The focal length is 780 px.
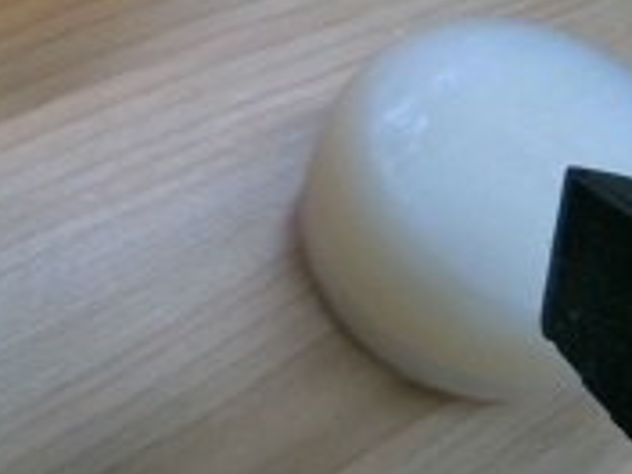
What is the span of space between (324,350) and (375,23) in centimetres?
8.4

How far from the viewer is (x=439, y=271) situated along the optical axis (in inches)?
4.94

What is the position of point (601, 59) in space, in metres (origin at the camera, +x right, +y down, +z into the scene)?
(0.051, -0.033, 0.150)

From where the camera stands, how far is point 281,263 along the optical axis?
0.505ft

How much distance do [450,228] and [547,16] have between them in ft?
0.339

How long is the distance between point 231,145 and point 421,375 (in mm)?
60

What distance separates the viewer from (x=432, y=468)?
0.472ft

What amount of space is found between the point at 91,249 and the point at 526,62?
0.085 meters

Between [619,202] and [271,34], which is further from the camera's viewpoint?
[271,34]

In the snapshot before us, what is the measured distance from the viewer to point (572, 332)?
0.096 meters

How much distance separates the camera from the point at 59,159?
0.494 feet

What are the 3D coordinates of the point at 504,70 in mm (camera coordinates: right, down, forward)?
(31, -29, 139)

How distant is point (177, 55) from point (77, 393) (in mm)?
79

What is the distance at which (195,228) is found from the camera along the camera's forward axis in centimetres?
15.2

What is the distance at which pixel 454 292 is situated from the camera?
0.412 ft

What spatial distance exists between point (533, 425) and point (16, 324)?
94 mm

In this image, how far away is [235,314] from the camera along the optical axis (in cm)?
14.6

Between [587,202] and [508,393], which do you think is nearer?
[587,202]

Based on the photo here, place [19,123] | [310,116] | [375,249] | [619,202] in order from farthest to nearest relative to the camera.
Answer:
[310,116]
[19,123]
[375,249]
[619,202]

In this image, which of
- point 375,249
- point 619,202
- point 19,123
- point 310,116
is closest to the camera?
point 619,202

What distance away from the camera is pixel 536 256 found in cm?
12.7

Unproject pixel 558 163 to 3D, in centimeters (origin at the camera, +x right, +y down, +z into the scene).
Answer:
(3.8, -1.2, 13.3)

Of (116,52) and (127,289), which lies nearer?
(127,289)
